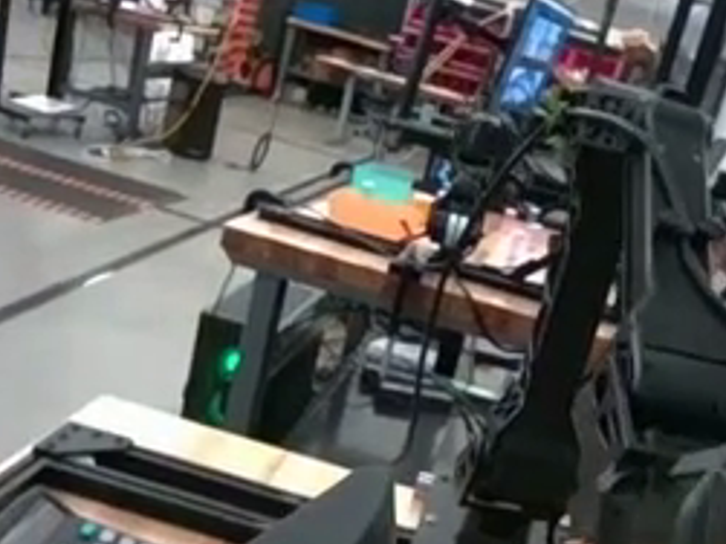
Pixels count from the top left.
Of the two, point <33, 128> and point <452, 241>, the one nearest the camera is point <452, 241>.
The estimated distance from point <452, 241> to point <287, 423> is 0.90 metres.
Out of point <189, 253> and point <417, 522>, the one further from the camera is point <189, 253>.
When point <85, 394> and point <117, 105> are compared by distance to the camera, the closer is point <85, 394>.
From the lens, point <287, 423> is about 2.51 metres away.
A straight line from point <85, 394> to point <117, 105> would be 3.29 metres long.
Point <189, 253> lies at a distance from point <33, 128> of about 1.95 metres.
